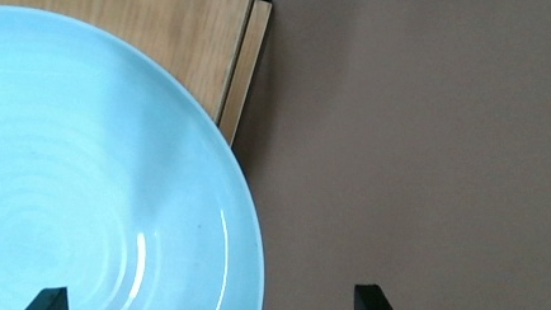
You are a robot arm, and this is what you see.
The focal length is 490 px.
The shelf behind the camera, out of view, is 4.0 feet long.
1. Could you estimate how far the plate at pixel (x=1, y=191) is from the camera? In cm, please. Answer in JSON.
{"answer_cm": 18.7}
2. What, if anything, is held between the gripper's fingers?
Nothing is clearly held, as the two dark fingertips are spread wide apart, though the rim of a dish lies between them in the view.
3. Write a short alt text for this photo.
A shiny light blue round dish sits beside a wooden edge and a plain grey-brown surface.
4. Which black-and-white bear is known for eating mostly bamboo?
The giant panda
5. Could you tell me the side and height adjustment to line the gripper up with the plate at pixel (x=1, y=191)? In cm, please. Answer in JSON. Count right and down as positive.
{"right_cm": -8.2, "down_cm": -2.8}
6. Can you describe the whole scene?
A glossy light blue round dish fills much of the left side, partly cut off by the frame. Behind it at the top is a piece of light brown wood with a dark line near its edge, and the right side is a plain grey-brown surface. Two dark gripper tips poke in at the bottom.
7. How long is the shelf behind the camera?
4.0 feet
